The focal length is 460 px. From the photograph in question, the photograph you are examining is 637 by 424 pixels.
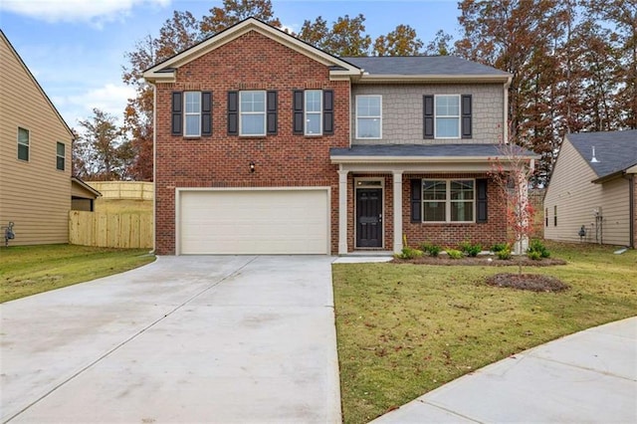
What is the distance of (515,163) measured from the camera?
9.38 m

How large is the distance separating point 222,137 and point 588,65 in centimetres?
2623

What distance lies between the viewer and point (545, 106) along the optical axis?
2895 cm

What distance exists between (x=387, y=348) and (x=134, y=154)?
37.5 meters

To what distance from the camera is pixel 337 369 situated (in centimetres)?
393

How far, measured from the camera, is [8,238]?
15852mm

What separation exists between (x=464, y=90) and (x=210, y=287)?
1065 cm

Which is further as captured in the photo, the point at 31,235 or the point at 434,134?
the point at 31,235

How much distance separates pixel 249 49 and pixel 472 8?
22.4 metres

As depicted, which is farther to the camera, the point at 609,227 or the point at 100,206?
the point at 100,206

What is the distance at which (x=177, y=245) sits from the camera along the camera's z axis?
46.3 ft

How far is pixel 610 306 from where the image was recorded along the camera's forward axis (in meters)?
6.35

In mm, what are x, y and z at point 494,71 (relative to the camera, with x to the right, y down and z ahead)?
(5683, -4556, 14719)

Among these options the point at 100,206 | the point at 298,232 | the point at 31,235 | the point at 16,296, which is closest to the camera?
the point at 16,296

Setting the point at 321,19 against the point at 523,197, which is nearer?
the point at 523,197

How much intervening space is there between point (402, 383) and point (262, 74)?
40.0ft

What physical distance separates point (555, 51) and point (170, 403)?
32559 millimetres

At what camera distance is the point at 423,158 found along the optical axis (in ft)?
42.5

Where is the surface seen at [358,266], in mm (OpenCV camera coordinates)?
(960, 1292, 10836)

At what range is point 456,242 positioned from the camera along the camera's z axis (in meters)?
14.1

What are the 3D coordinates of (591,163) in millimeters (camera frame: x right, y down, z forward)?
(11324, -2001, 18859)

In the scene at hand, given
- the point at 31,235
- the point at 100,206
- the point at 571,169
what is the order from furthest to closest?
the point at 100,206
the point at 571,169
the point at 31,235

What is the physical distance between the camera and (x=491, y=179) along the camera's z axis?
14.0m
